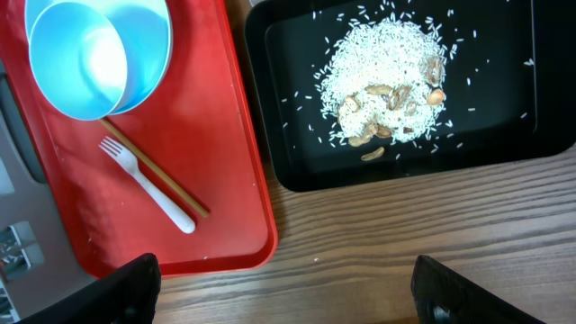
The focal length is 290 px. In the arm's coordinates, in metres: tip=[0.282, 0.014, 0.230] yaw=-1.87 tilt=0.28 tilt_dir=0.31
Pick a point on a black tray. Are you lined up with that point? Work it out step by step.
Black tray: at (520, 26)
Where the gripper would land: (320, 150)
Offset right in the picture: about 0.180 m
Offset up in the picture: about 0.123 m
Picture right, in the arm's axes = (cos(yaw), sin(yaw)) = (cos(-1.87), sin(-1.87)) = (-0.295, -0.956)
Picture up, in the arm's axes = (-sin(yaw), cos(yaw)) = (0.956, -0.295)
Move = offset right * picture right + offset up * picture up = 0.180 * (-0.295, -0.956) + 0.123 * (0.956, -0.295) = (0.064, -0.208) m
Target = tip + move = (0.282, 0.014) + (0.064, -0.208) = (0.346, -0.194) m
Distance to move = sqrt(0.064^2 + (-0.208)^2) = 0.218 m
Lined up (within 0.02 m)? 0.218 >= 0.02, so no
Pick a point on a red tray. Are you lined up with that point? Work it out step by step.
Red tray: at (189, 127)
Where the gripper would land: (320, 150)
Offset right in the picture: about -0.155 m
Offset up in the picture: about 0.022 m
Picture right, in the arm's axes = (cos(yaw), sin(yaw)) = (cos(-1.87), sin(-1.87)) = (-0.295, -0.956)
Picture up, in the arm's axes = (-sin(yaw), cos(yaw)) = (0.956, -0.295)
Move = offset right * picture right + offset up * picture up = -0.155 * (-0.295, -0.956) + 0.022 * (0.956, -0.295) = (0.067, 0.142) m
Target = tip + move = (0.282, 0.014) + (0.067, 0.142) = (0.349, 0.156) m
Distance to move = sqrt(0.067^2 + 0.142^2) = 0.157 m
Lined up (within 0.02 m)? 0.157 >= 0.02, so no
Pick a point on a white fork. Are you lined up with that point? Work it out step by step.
White fork: at (111, 147)
Where the gripper would land: (320, 150)
Offset right in the picture: about -0.264 m
Offset up in the picture: about -0.005 m
Picture right, in the arm's axes = (cos(yaw), sin(yaw)) = (cos(-1.87), sin(-1.87)) = (-0.295, -0.956)
Picture up, in the arm's axes = (-sin(yaw), cos(yaw)) = (0.956, -0.295)
Move = offset right * picture right + offset up * picture up = -0.264 * (-0.295, -0.956) + (-0.005) * (0.956, -0.295) = (0.073, 0.254) m
Target = tip + move = (0.282, 0.014) + (0.073, 0.254) = (0.355, 0.268) m
Distance to move = sqrt(0.073^2 + 0.254^2) = 0.264 m
Lined up (within 0.02 m)? 0.264 >= 0.02, so no
